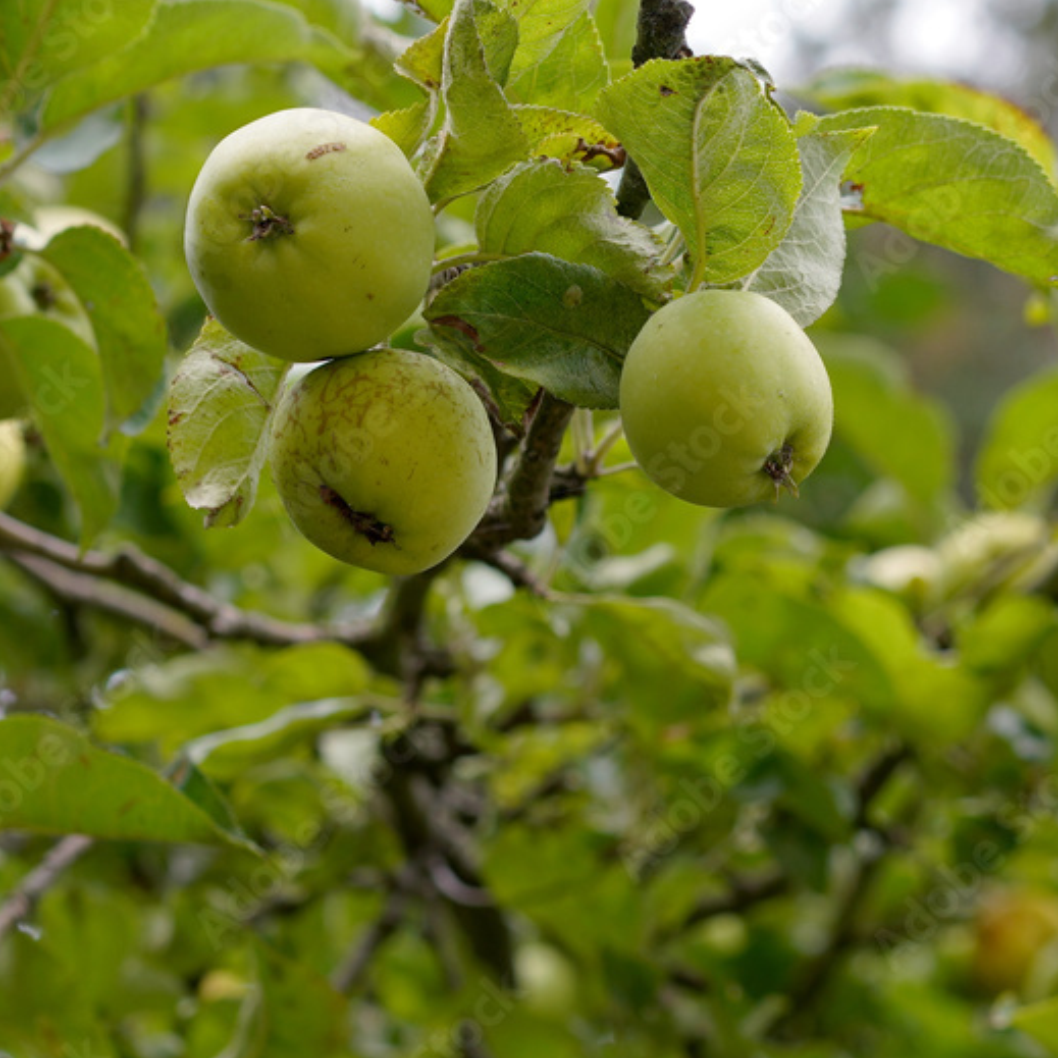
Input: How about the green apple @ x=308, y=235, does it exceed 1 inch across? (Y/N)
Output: Y
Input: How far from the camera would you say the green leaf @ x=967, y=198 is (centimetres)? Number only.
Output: 54.0
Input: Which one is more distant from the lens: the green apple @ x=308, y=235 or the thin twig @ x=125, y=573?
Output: thin twig
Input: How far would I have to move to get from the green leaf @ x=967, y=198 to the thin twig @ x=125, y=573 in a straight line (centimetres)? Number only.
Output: 32.5
